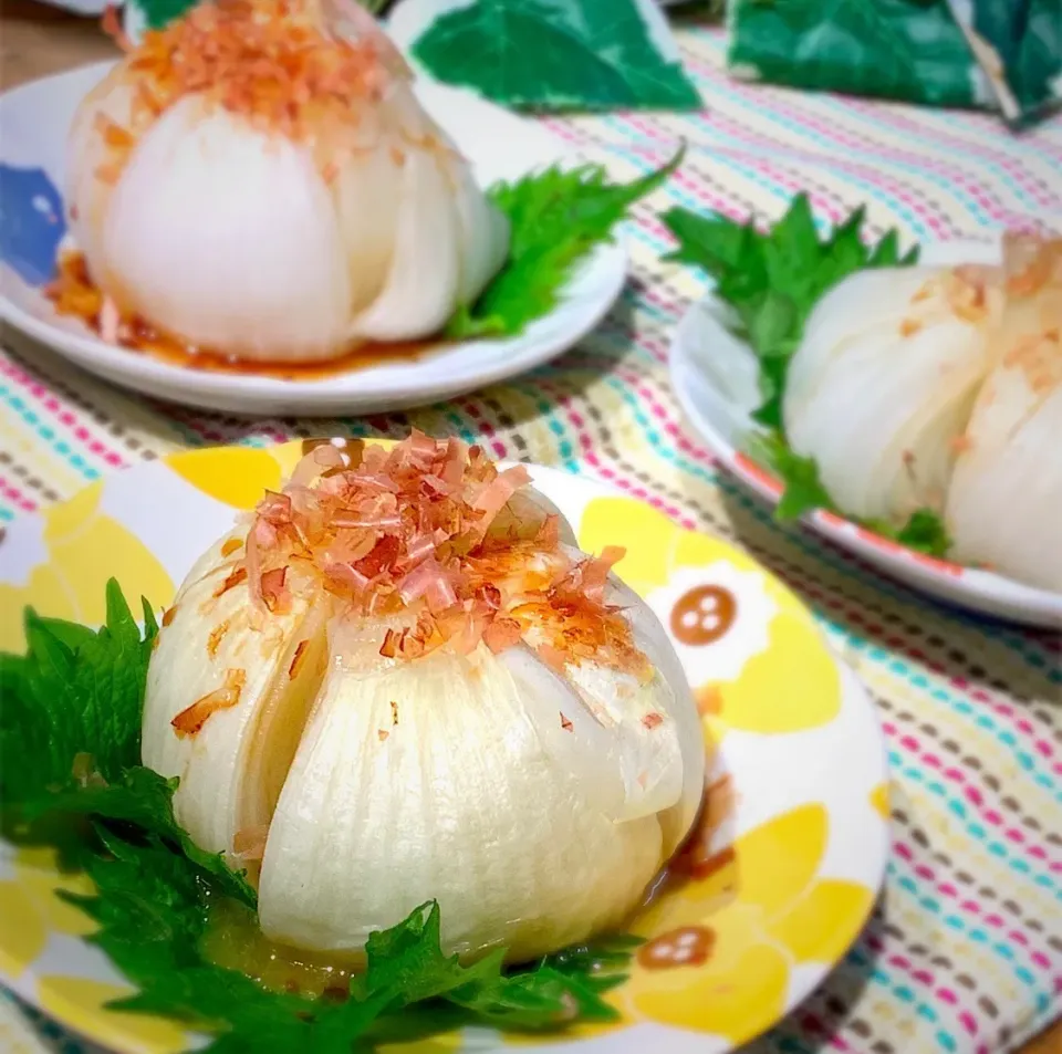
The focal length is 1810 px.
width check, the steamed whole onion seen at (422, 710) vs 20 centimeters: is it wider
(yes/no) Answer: no
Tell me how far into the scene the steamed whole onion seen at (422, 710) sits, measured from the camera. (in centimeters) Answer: 23.8
